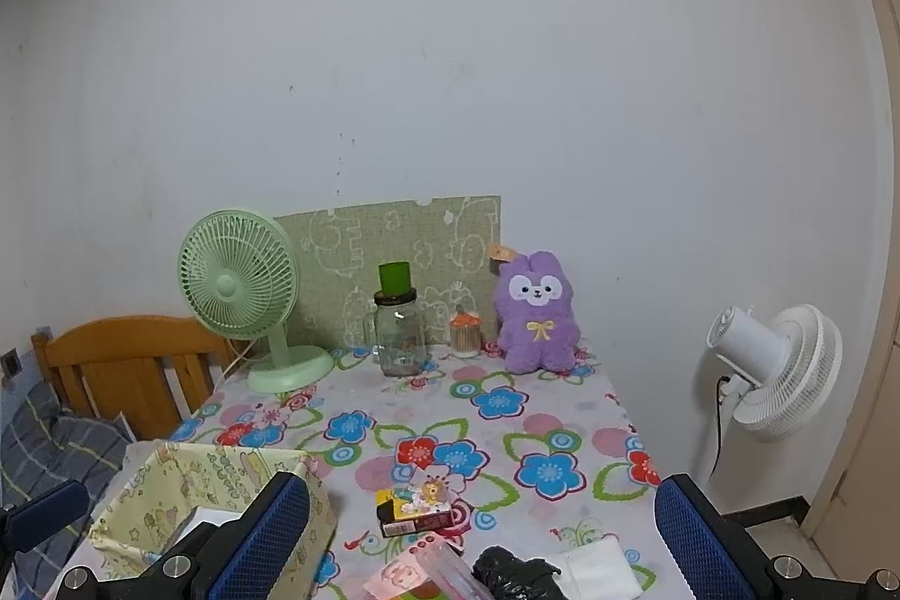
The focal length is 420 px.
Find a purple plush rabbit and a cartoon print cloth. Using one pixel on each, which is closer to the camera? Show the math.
Purple plush rabbit: at (538, 335), depth ≈ 67.5 cm
Cartoon print cloth: at (543, 460), depth ≈ 48.5 cm
Compare the depths: 48.5 < 67.5
Answer: cartoon print cloth
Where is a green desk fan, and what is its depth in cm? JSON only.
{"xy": [238, 273], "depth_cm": 53.8}
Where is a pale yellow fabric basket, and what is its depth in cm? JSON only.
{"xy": [181, 479], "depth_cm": 36.8}
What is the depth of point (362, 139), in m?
0.671
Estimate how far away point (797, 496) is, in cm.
107.8
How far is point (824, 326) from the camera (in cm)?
56.3
